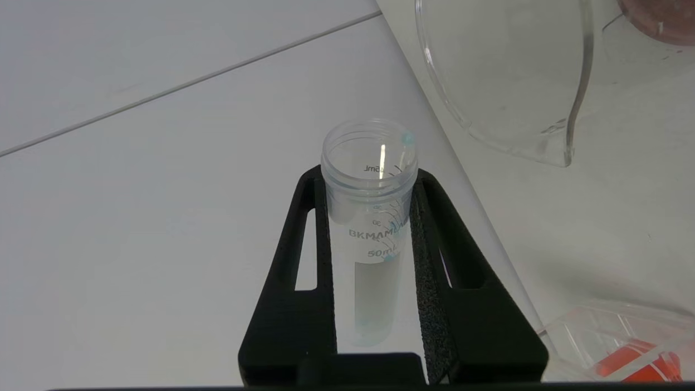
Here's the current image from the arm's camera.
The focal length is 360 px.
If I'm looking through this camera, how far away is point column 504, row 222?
The estimated depth of point column 504, row 222 from the camera is 0.379 m.
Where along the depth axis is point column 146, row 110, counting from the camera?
The image puts point column 146, row 110 at a depth of 0.368 m.
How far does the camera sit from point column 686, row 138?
The depth at point column 686, row 138 is 0.179 m.
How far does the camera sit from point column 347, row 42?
Seen from the camera, point column 347, row 42 lies at a depth of 0.403 m.
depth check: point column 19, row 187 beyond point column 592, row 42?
yes
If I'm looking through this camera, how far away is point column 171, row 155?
In this image, the depth of point column 171, row 155 is roughly 0.365 m.
